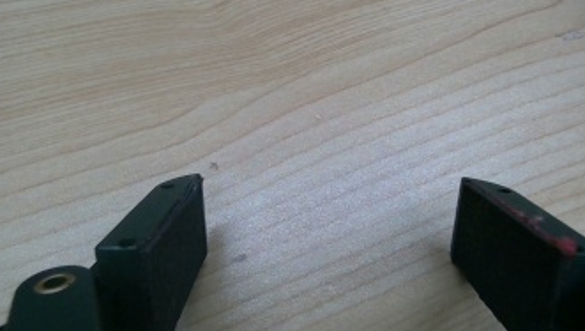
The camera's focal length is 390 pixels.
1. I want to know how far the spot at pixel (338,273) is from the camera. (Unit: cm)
10.4 centimeters
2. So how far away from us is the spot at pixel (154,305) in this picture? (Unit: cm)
6.5 centimeters
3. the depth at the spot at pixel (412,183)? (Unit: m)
0.119 meters
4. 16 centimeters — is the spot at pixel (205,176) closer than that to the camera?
yes
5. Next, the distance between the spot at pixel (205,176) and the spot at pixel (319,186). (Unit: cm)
3.5 centimeters
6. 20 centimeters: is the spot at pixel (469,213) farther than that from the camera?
no
